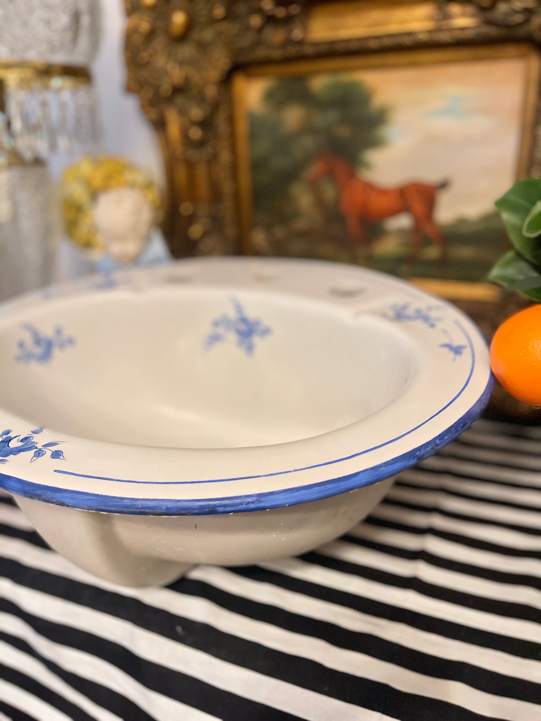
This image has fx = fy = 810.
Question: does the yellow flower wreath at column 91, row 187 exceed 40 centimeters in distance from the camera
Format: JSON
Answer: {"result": true}

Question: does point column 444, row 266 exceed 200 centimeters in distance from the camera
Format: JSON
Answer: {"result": false}

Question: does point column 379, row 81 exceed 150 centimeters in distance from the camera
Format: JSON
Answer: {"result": false}

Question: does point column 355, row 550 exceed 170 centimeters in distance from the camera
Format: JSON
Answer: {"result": false}

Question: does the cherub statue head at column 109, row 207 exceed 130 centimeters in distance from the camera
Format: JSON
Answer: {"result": false}

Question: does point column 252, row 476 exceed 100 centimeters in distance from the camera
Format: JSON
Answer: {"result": false}

